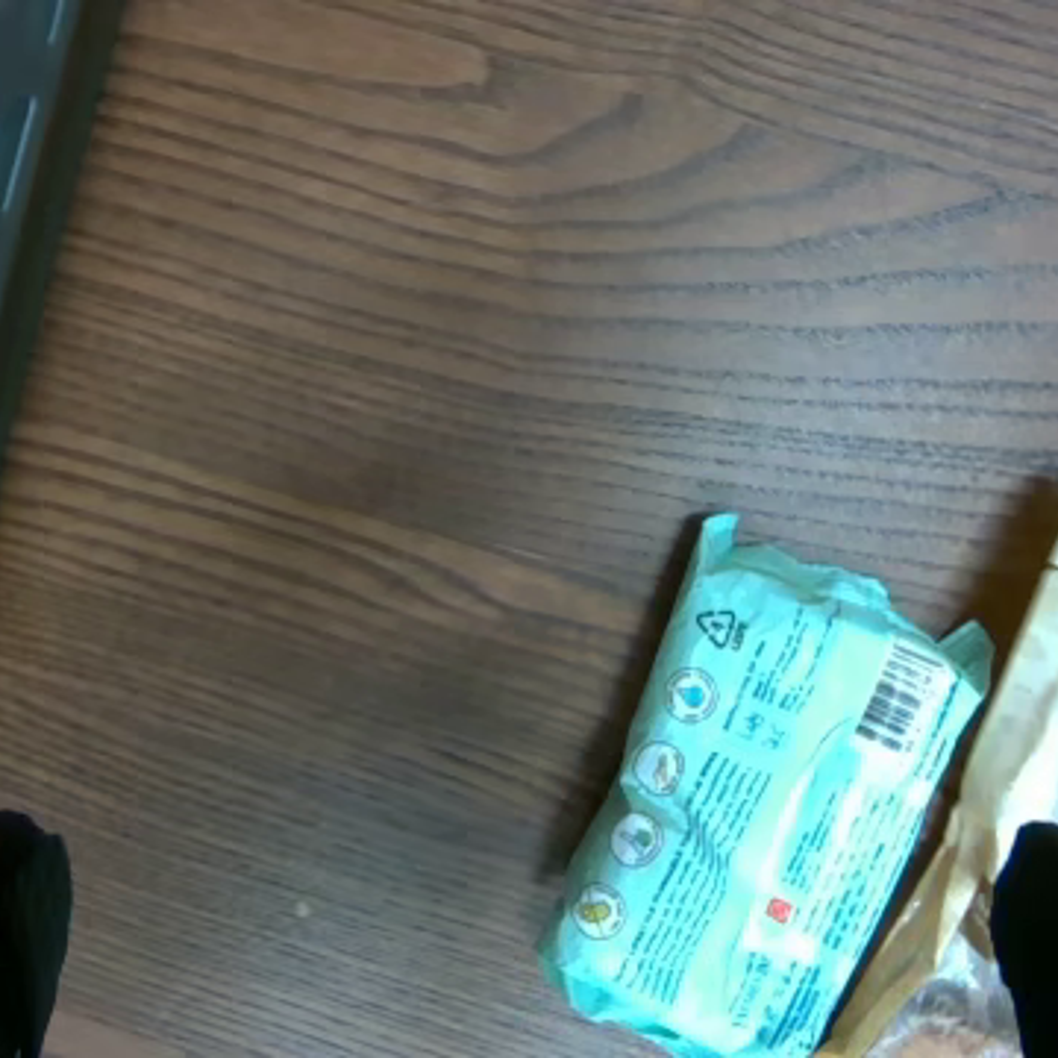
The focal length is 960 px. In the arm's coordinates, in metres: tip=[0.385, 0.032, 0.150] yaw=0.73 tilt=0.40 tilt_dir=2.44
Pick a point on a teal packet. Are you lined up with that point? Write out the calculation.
Teal packet: at (803, 709)
Going straight down, the gripper lands at: (549, 625)
Gap right in the image ≈ 0.062 m
Gap up in the image ≈ -0.015 m
Image right, in the arm's axes = (cos(yaw), sin(yaw)) = (cos(0.73), sin(0.73)) = (0.745, 0.667)
Image up, in the arm's axes = (-sin(yaw), cos(yaw)) = (-0.667, 0.745)
Move = gap right × image right + gap up × image up = 0.062 × (0.745, 0.667) + (-0.015) × (-0.667, 0.745) = (0.056, 0.030) m
Target = tip + move = (0.385, 0.032) + (0.056, 0.030) = (0.441, 0.062) m
Distance to move = √(0.056² + 0.030²) = 0.064 m
Lined up (within 0.02 m)? 0.064 ≥ 0.02, so no
